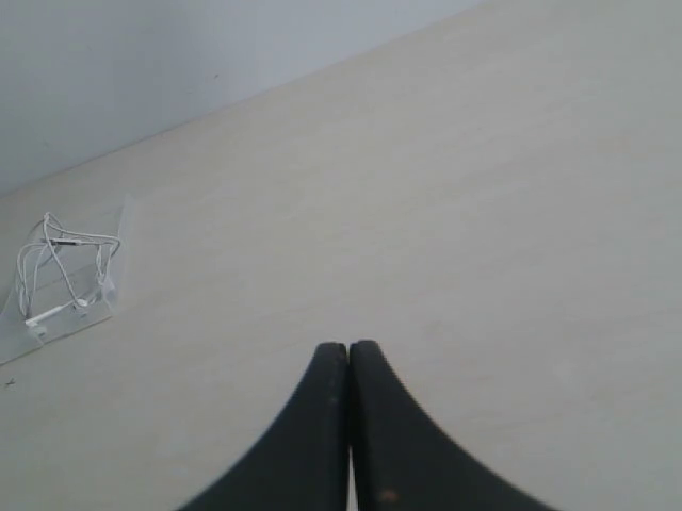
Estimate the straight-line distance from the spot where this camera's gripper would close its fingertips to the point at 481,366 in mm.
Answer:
181

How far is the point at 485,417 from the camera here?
259 millimetres

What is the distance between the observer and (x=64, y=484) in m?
0.326

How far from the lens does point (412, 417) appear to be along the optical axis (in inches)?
3.30

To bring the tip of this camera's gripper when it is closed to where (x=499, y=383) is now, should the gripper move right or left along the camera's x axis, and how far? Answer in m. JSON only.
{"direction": "right", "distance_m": 0.080}

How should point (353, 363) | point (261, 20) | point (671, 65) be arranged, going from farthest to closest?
1. point (261, 20)
2. point (671, 65)
3. point (353, 363)

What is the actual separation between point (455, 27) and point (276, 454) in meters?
0.625

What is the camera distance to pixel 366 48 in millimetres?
661

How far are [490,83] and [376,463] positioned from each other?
1.565 ft

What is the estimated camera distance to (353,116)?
545 millimetres

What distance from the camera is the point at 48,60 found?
63.3 centimetres

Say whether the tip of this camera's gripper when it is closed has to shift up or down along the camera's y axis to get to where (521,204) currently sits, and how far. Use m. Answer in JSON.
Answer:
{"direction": "up", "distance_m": 0.054}

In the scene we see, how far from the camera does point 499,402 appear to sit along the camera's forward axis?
0.860ft

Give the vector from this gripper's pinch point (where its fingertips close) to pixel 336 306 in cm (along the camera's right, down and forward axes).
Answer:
(-0.4, 1.4, 23.3)

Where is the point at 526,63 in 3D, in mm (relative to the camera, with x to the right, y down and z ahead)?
(177, -162, 499)

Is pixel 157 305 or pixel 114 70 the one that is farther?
pixel 114 70

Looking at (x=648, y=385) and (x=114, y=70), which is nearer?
(x=648, y=385)

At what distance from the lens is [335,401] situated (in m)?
0.089

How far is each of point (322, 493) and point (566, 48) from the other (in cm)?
52.1

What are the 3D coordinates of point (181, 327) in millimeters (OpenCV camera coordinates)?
(-118, 70, 396)

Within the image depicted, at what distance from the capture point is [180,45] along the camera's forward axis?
63.8cm

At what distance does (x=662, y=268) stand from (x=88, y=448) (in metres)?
0.359

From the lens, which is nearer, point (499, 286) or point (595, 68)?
point (499, 286)

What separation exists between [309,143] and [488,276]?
0.275 meters

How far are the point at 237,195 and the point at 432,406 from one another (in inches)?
12.14

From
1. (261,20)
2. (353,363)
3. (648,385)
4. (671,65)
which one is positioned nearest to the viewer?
(353,363)

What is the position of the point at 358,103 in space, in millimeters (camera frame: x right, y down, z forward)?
(21, -141, 563)
